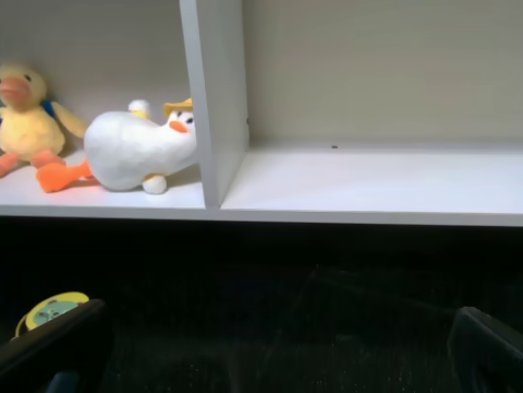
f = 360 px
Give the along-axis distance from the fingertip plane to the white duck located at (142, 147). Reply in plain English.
About 24.1 cm, forward only.
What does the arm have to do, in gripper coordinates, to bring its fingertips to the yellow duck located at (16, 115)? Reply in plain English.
The gripper should go 30.5 cm left, 3.1 cm down and 31.8 cm forward.
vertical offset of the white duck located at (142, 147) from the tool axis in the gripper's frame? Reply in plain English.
The TCP, moving up or down in the tool frame to center on the white duck located at (142, 147), needs to go 4.2 cm down.
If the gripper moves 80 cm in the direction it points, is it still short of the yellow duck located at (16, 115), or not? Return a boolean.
false
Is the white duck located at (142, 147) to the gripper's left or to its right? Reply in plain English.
For the white duck located at (142, 147), it's left.
